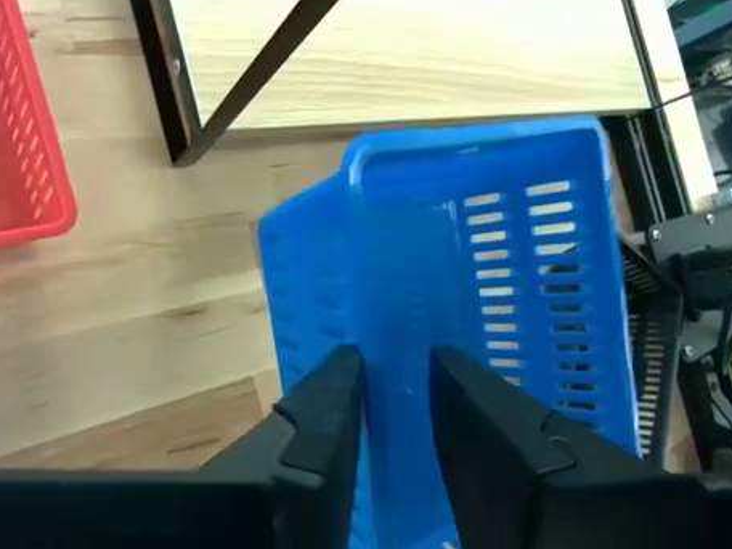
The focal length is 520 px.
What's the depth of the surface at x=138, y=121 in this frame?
From the viewpoint of this photo, the surface at x=138, y=121 is 26.9 cm away.
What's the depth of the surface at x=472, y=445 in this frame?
From the viewpoint of this photo, the surface at x=472, y=445 is 7.8 cm away.
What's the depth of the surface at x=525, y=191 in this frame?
From the viewpoint of this photo, the surface at x=525, y=191 is 14.9 cm away.
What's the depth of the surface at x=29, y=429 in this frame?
From the viewpoint of this photo, the surface at x=29, y=429 is 22.1 cm away.
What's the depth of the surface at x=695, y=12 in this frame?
From the viewpoint of this photo, the surface at x=695, y=12 is 150.4 cm away.
